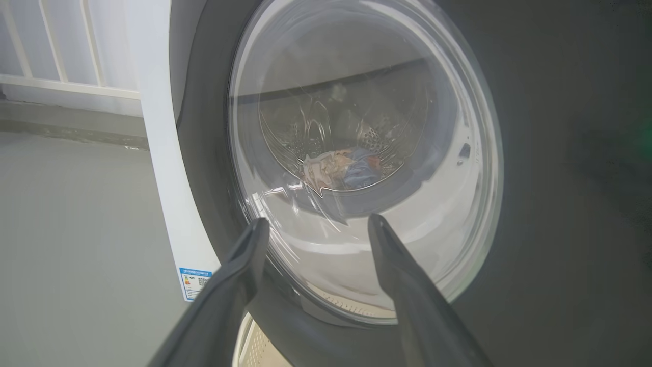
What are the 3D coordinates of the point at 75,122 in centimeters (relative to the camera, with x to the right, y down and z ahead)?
(-107.9, -23.2, 102.7)

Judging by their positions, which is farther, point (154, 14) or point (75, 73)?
point (75, 73)

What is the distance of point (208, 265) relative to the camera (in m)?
0.484

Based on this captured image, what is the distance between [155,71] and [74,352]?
1.771ft

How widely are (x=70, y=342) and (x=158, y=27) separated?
597 mm

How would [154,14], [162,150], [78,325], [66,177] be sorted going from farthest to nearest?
[66,177] > [78,325] > [162,150] > [154,14]

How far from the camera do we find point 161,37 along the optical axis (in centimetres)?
29.0

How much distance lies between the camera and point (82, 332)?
1.510 ft

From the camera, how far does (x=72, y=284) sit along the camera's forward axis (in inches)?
21.28

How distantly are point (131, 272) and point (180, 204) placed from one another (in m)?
0.358

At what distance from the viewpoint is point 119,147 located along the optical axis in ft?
3.504

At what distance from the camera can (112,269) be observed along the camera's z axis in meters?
0.593

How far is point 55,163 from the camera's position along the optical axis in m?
0.906

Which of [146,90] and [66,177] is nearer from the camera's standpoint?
[146,90]

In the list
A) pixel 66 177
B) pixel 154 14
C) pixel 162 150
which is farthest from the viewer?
pixel 66 177

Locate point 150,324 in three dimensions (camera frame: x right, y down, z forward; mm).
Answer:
(-362, 310, 499)

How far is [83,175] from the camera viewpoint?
2.884 feet

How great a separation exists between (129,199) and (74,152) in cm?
45.8

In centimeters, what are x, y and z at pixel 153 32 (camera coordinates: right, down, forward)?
(-20.3, -17.0, 28.7)

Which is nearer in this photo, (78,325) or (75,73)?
(78,325)

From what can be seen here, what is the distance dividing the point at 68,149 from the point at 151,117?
3.518 ft

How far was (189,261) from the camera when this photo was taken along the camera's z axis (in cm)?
47.9

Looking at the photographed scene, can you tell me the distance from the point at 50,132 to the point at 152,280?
977mm
